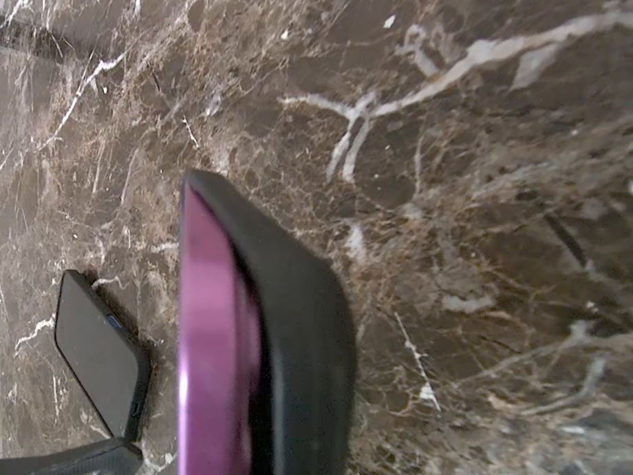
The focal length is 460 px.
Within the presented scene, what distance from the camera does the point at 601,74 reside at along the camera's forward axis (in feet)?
0.49

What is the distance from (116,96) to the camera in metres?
0.34

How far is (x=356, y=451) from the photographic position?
7.33 inches

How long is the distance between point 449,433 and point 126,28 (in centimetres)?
31.8

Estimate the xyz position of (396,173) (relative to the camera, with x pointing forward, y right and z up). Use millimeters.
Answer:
(186, 26, 21)

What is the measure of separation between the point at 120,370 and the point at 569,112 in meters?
0.27

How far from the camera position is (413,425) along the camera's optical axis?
0.566ft

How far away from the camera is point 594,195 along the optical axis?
0.15 m

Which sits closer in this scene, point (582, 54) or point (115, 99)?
point (582, 54)

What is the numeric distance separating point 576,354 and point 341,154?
10.3cm

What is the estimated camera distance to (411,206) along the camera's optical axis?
18.1 centimetres

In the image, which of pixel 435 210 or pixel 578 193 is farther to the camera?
pixel 435 210

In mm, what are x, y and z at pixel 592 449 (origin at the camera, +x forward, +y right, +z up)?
(142, 72, -55)

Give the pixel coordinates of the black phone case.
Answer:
(298, 350)

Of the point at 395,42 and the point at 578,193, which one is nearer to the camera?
the point at 578,193

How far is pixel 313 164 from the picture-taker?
0.21 metres

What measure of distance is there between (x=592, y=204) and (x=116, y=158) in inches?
11.59

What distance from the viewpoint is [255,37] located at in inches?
9.46
